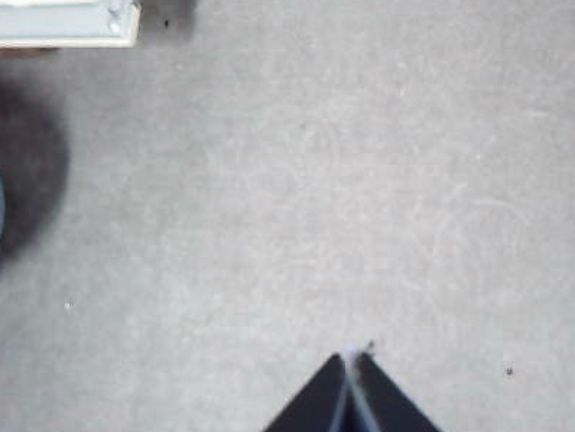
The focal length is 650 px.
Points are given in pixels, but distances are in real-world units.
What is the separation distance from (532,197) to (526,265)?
3.4 cm

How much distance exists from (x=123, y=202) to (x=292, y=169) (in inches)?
4.00

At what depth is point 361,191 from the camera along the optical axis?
343 millimetres

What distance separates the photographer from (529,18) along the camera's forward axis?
328mm

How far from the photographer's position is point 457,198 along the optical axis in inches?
12.85

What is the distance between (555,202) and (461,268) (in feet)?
0.18

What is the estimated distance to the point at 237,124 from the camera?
37.0cm

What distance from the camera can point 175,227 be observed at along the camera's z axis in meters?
0.37

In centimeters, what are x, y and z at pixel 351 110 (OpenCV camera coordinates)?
(3.5, -5.7, 35.1)

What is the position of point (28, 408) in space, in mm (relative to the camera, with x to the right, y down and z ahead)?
(-146, 109, 384)

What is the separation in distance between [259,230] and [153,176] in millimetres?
71

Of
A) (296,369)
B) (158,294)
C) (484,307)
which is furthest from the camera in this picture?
(158,294)

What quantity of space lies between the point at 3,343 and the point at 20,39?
0.17 meters

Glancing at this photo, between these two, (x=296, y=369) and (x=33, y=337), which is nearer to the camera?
(x=296, y=369)

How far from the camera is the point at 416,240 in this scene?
0.33 m

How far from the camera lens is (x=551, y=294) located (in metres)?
0.31

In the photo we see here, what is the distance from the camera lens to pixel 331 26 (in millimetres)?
361

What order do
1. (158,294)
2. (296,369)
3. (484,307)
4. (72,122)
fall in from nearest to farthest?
(484,307)
(296,369)
(158,294)
(72,122)

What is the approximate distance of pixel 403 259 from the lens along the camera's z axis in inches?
13.01

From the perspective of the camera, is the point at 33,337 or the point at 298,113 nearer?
the point at 298,113

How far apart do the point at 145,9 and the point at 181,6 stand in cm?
2.3

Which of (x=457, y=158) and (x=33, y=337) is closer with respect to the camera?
(x=457, y=158)

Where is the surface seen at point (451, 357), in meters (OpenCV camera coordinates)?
(0.081, 0.071, 0.316)
